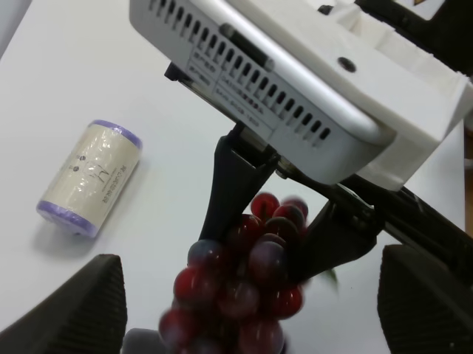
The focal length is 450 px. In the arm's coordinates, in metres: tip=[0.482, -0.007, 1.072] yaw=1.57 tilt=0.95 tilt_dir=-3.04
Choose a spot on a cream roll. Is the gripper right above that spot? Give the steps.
Cream roll: at (89, 177)
Where the gripper would land: (279, 343)
Offset right in the image: about -0.192 m
Offset up in the image: about 0.201 m
Image right, in the arm's axes = (cos(yaw), sin(yaw)) = (cos(1.57), sin(1.57)) = (0.001, 1.000)
Image up, in the arm's axes = (-sin(yaw), cos(yaw)) = (-1.000, 0.001)
Move = offset right * image right + offset up * image up = -0.192 * (0.001, 1.000) + 0.201 * (-1.000, 0.001) = (-0.201, -0.192) m
New position = tip + move = (0.482, -0.007) + (-0.201, -0.192) = (0.281, -0.199) m
Length of the move = sqrt((-0.201)^2 + (-0.192)^2) = 0.278 m
Lined up (within 0.02 m)? 0.278 >= 0.02, so no
